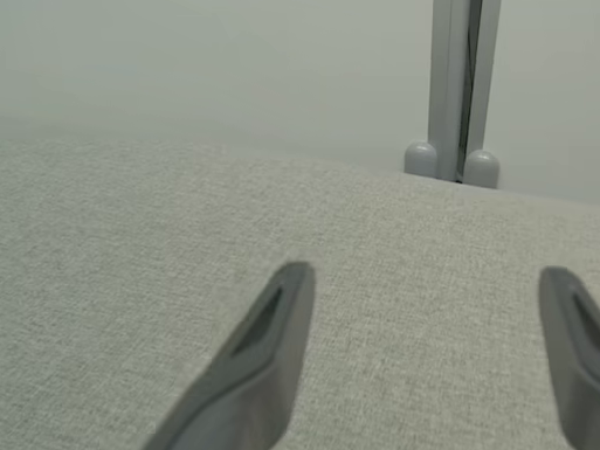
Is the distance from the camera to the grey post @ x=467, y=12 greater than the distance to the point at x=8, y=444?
Yes
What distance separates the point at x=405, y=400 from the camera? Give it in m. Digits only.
0.20
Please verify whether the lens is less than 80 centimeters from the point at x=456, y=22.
Yes
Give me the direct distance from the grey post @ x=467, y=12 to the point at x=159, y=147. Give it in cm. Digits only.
33
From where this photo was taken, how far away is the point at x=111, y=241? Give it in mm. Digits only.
305
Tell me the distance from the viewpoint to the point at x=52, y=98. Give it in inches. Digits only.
34
